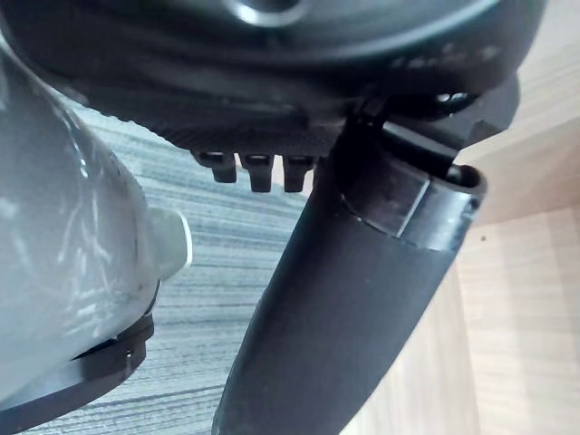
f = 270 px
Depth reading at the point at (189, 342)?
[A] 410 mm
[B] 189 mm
[A]
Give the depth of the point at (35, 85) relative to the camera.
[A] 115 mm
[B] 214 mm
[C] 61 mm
[C]
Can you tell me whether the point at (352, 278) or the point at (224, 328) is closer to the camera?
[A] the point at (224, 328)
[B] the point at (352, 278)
[B]
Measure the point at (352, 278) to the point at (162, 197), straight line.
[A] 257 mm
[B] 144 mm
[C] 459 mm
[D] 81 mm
[C]
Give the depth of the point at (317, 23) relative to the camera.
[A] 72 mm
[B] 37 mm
[B]
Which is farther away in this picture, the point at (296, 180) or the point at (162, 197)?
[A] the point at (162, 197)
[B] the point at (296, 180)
[A]
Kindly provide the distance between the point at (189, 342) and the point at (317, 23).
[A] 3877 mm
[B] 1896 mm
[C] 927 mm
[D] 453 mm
[D]
